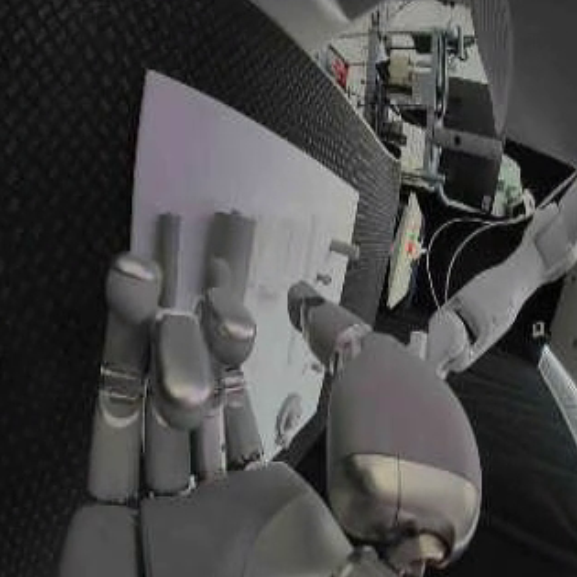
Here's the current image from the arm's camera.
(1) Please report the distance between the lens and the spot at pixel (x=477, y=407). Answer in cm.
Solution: The spot at pixel (x=477, y=407) has a depth from the camera of 133.8 cm.
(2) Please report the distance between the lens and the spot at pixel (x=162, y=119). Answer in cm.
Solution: The spot at pixel (x=162, y=119) has a depth from the camera of 13.0 cm.
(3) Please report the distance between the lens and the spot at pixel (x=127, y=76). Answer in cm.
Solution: The spot at pixel (x=127, y=76) has a depth from the camera of 10.7 cm.
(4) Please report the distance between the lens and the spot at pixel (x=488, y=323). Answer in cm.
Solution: The spot at pixel (x=488, y=323) has a depth from the camera of 39.5 cm.
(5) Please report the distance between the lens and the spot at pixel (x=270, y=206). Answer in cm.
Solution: The spot at pixel (x=270, y=206) has a depth from the camera of 23.5 cm.
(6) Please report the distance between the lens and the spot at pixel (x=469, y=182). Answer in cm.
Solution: The spot at pixel (x=469, y=182) has a depth from the camera of 103.2 cm.
